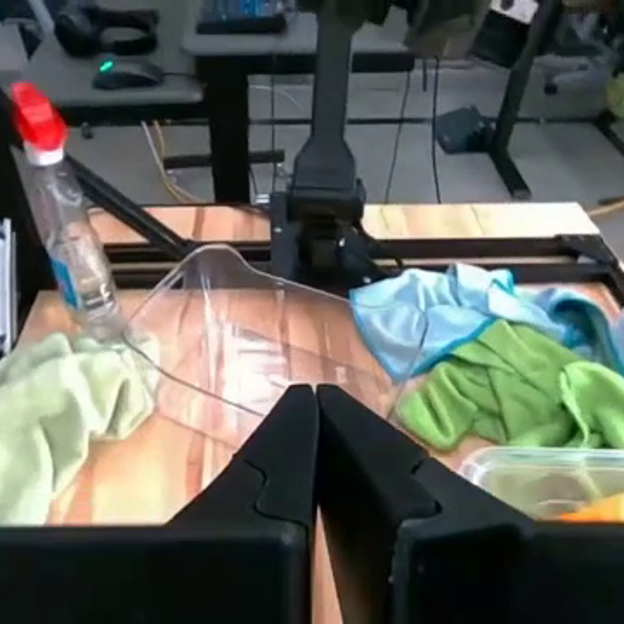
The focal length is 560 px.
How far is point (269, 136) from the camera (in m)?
2.779
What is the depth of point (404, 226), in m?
0.800
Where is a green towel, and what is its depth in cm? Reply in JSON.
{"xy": [512, 390], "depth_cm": 55.5}
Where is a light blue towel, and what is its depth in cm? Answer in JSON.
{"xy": [470, 295], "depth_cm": 64.7}
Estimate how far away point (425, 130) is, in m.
2.860
